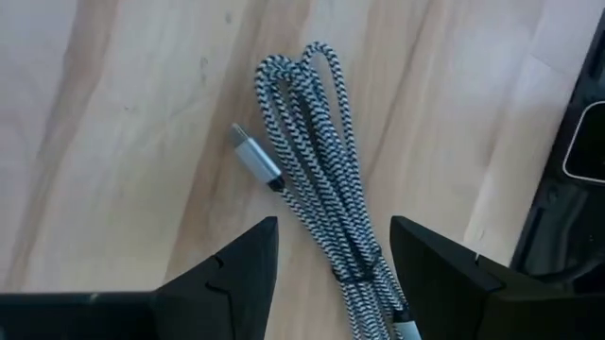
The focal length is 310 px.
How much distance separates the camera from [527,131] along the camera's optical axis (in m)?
0.173

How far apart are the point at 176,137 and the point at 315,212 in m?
0.062

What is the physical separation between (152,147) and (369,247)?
0.097 metres

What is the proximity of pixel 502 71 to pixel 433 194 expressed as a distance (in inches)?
2.92

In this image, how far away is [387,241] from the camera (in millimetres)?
154

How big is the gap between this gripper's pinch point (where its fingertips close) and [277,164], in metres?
0.033

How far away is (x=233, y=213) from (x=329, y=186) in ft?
0.136

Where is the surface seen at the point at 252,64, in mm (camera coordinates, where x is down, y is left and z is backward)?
(-42, 20, -119)

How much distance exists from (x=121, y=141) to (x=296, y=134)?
6.4cm

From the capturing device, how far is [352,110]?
0.134 m

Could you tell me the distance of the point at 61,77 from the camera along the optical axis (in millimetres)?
101

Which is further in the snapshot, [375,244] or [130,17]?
[375,244]

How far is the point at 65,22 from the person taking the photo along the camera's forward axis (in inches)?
3.83

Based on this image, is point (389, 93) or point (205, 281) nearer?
point (205, 281)

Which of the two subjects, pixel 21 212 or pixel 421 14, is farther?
pixel 421 14

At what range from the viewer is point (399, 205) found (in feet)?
0.503

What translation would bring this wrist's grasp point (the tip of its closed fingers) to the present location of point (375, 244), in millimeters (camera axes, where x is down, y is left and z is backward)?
(12, -21, -25)

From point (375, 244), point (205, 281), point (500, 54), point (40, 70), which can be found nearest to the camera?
point (205, 281)

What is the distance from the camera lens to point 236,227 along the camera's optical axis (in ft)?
0.424

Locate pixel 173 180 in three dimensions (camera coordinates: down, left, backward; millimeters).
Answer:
(3, 51, -118)

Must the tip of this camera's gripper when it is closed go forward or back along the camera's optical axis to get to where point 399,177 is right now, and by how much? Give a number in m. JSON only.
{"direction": "forward", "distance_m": 0.041}

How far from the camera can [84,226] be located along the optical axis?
112 millimetres

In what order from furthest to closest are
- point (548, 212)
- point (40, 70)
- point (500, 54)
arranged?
point (548, 212), point (500, 54), point (40, 70)

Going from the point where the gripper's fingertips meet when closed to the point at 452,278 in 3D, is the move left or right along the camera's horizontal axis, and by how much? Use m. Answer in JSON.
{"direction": "right", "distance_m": 0.023}

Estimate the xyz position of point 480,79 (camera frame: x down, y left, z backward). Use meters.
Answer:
(-0.048, -0.090, -0.156)

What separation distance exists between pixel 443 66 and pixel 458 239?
0.304ft

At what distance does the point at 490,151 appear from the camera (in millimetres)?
166
